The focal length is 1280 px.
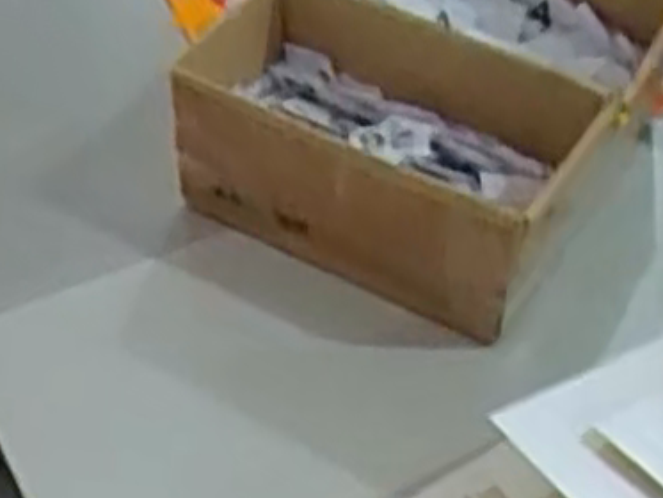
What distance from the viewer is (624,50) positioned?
1.832 ft

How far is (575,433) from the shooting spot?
408mm

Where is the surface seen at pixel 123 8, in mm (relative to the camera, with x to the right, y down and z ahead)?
(-106, -123, 669)

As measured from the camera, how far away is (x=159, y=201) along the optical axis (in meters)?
0.579

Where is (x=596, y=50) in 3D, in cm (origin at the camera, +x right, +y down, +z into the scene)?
(11.7, -8.8, 56.7)

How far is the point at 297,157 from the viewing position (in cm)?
50.3

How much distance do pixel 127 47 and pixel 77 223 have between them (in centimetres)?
12.0

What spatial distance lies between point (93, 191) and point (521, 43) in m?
0.204

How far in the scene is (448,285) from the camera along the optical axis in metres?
0.504

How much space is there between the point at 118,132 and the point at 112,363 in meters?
0.137

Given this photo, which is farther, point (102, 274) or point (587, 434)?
point (102, 274)

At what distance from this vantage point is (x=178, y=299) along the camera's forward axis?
54.5 centimetres

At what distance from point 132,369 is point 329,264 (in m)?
0.092

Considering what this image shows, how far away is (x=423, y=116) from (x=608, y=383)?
0.545 feet

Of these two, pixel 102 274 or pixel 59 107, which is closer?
pixel 102 274

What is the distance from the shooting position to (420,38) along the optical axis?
54.8 cm

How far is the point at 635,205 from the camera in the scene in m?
0.564

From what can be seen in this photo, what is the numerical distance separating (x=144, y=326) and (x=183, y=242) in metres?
0.046

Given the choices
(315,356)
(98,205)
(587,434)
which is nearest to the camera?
(587,434)

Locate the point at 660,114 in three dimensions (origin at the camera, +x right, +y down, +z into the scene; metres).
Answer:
(0.152, -0.062, 0.591)

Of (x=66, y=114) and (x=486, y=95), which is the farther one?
(x=66, y=114)

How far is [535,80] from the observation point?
1.745 ft

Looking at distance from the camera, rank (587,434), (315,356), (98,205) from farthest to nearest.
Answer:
(98,205)
(315,356)
(587,434)
